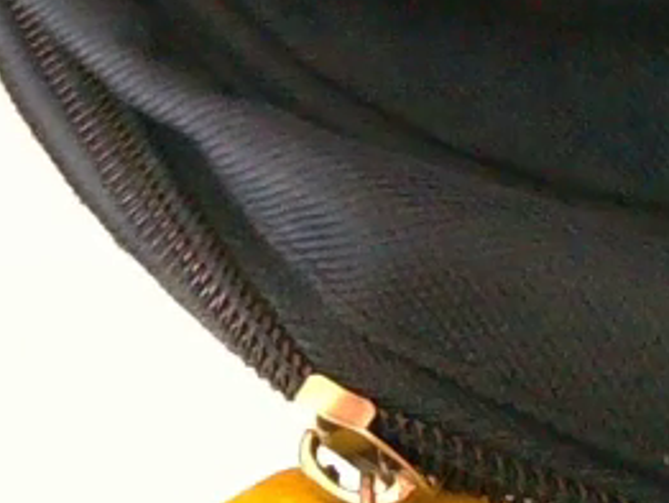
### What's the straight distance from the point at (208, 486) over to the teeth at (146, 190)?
Around 9.9 cm.

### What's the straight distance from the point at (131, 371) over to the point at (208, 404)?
Around 1.8 cm.

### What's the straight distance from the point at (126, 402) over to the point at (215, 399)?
Around 2.1 cm.

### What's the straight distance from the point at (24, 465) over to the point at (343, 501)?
Around 15.4 cm.

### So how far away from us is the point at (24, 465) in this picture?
Around 22.3 cm.

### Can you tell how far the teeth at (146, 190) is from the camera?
Around 12.4 cm.

